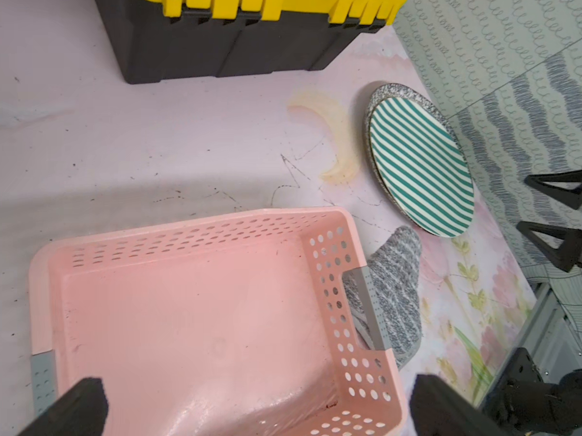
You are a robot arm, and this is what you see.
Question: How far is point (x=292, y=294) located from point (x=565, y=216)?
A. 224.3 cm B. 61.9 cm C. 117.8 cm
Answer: B.

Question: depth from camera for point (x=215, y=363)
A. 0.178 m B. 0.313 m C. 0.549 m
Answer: B.

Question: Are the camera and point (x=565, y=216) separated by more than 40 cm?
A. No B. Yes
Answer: B.

